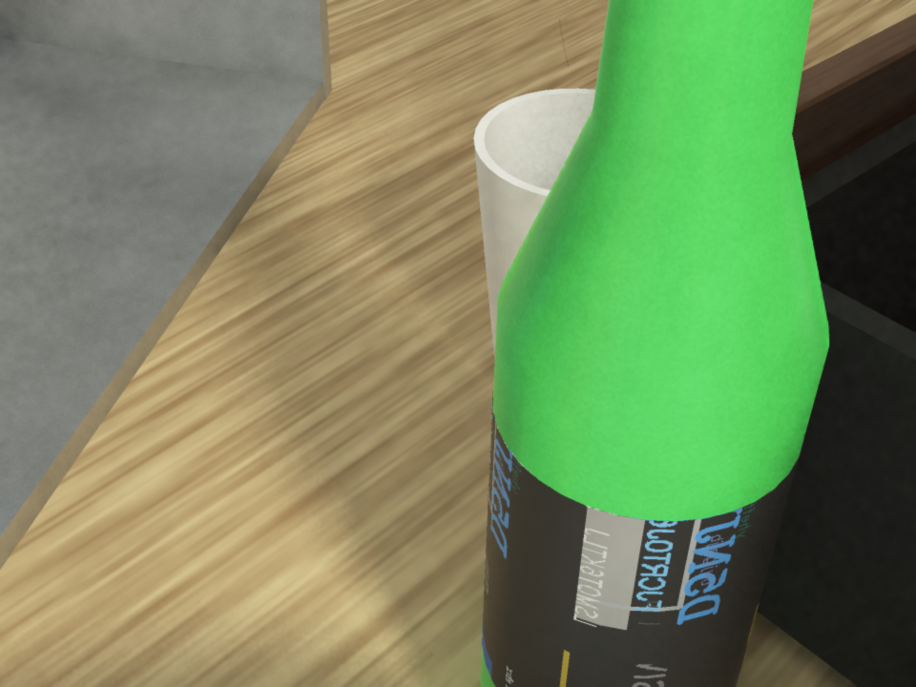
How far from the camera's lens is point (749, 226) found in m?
0.188

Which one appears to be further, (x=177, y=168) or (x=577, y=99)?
(x=177, y=168)

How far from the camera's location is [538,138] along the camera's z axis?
385 millimetres

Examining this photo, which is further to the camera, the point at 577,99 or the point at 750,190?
the point at 577,99

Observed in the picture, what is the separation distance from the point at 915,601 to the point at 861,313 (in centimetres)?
7.1

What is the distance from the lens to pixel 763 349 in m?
0.196

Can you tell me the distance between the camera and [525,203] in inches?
13.35

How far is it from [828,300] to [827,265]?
59mm

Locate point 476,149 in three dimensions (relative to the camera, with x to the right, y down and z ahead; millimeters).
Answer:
(5, -57, 352)

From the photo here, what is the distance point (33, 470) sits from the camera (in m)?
0.364

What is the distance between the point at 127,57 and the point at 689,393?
1.470ft

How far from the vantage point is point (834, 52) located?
610 millimetres

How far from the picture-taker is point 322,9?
0.539 m

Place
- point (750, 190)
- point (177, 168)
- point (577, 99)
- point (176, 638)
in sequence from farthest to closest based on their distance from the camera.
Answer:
point (177, 168), point (577, 99), point (176, 638), point (750, 190)

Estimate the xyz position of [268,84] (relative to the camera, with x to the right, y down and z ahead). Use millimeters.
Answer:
(-87, -119, 555)

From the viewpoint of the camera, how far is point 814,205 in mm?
298

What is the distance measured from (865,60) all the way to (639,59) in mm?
152

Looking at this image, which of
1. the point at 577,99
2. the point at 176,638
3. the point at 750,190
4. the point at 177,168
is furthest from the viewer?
the point at 177,168

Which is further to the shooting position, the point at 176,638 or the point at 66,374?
the point at 66,374

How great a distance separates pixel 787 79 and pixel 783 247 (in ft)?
0.091

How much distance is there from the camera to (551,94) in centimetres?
37.8

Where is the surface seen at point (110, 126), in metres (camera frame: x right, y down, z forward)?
(-0.151, -0.094, 0.523)

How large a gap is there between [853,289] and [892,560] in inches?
3.59
